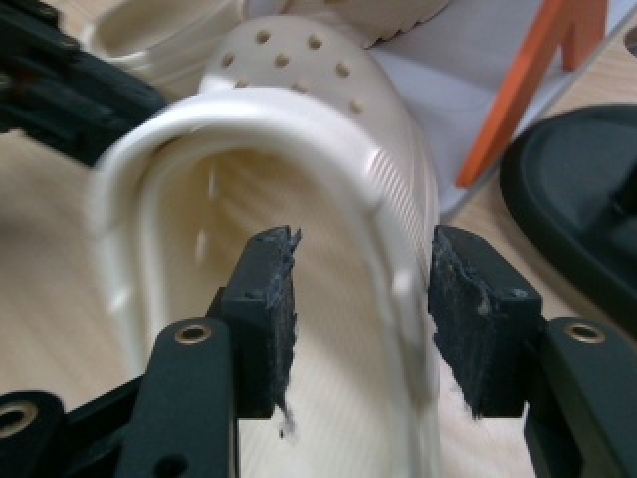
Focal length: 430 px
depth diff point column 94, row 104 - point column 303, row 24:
-3 cm
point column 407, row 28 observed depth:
29 cm
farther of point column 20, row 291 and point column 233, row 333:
Point column 20, row 291
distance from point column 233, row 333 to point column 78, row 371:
17 cm
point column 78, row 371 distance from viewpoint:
20 cm
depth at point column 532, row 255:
20 cm
